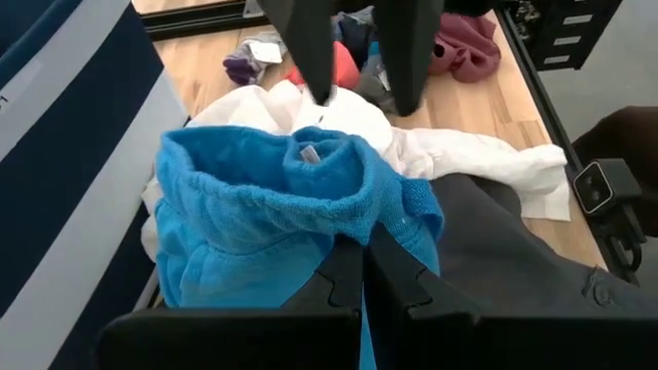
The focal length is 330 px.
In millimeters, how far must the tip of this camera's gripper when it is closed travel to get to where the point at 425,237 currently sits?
31

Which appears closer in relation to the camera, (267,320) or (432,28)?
(267,320)

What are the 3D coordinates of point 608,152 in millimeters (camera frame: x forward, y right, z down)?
(654, 550, -71)

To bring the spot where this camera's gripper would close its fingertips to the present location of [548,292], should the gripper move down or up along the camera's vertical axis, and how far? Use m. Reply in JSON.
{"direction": "down", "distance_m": 0.068}

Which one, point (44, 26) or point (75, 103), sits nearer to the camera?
point (44, 26)

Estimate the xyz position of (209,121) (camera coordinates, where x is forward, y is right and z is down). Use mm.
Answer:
(381, -140, -76)

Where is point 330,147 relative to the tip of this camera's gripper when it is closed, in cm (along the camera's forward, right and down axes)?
(2.2, -1.0, -3.5)

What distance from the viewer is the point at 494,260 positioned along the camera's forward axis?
0.953ft

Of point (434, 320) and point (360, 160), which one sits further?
point (360, 160)

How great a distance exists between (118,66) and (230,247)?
0.245 metres

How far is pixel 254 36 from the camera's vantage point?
1.876 ft

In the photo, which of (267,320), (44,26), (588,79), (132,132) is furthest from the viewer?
(588,79)

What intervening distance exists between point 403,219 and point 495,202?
0.677ft

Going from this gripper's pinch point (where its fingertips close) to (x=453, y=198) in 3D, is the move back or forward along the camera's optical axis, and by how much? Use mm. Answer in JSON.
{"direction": "forward", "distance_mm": 192}

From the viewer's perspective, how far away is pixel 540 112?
44.4 centimetres

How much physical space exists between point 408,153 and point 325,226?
250 mm

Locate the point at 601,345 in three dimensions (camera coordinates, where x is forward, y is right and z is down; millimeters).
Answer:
(35, 29, 17)

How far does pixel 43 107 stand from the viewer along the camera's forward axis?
0.221m

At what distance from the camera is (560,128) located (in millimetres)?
426

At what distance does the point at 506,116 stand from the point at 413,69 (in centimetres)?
37.2

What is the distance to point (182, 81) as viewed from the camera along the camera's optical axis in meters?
0.586

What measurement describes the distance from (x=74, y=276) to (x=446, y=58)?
0.499 meters

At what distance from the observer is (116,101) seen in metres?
0.283

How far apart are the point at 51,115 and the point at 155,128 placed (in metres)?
0.113

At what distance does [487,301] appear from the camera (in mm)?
280

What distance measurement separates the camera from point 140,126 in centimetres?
31.6

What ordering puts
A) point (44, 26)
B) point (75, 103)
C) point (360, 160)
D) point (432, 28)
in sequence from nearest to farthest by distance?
point (360, 160) → point (432, 28) → point (44, 26) → point (75, 103)
